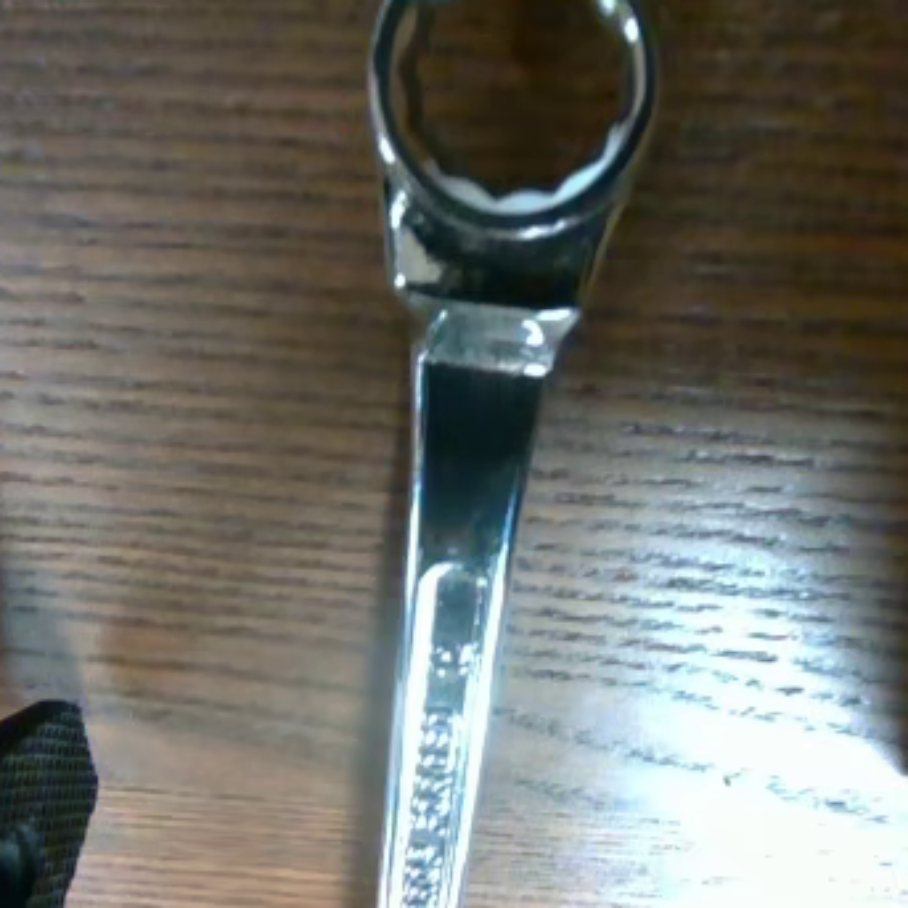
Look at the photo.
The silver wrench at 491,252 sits 6 cm from the gripper's fingertips.
